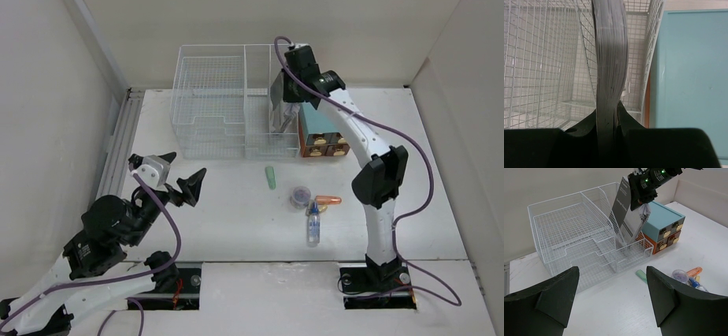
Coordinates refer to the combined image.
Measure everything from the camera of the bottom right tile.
The distance from the fingertips to the booklet near (624, 214) is 43.4 centimeters.
